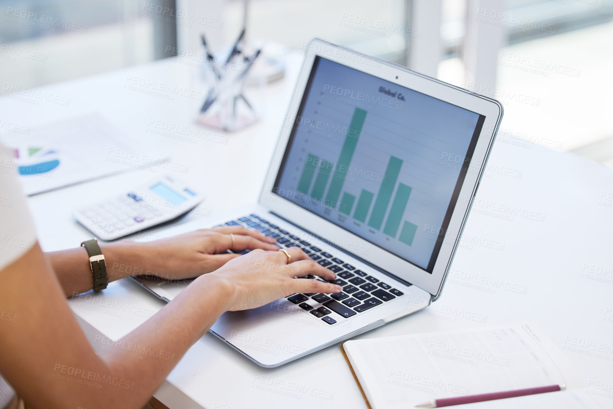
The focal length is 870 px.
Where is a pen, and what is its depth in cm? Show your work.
Pixel: (209, 57)
Endpoints: (200, 34), (218, 78)
Span in the image = √((218 - 200)² + (78 - 34)²) = 48 px
Real span ≈ 6.8 cm
Distance from the camera = focal length × real span / span in the image = 870 × 6.8 / 48 = 123.2 cm
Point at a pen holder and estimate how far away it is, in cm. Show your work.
Pixel: (227, 94)
Endpoints: (225, 130), (232, 56)
Span in the image = √((232 - 225)² + (130 - 56)²) = 74 px
Real span ≈ 11.0 cm
Distance from the camera = focal length × real span / span in the image = 870 × 11.0 / 74 = 129.3 cm
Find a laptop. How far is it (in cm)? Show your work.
Pixel: (360, 200)
Endpoints: (260, 365), (431, 78)
Span in the image = √((431 - 260)² + (365 - 78)²) = 334 px
Real span ≈ 35.2 cm
Distance from the camera = focal length × real span / span in the image = 870 × 35.2 / 334 = 91.7 cm
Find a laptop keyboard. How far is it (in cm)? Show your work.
Pixel: (347, 277)
Endpoints: (231, 220), (373, 306)
Span in the image = √((373 - 231)² + (306 - 220)²) = 166 px
Real span ≈ 17.0 cm
Distance from the camera = focal length × real span / span in the image = 870 × 17.0 / 166 = 89.1 cm
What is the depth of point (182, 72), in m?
1.460
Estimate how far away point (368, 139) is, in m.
0.943
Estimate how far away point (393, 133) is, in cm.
92.2
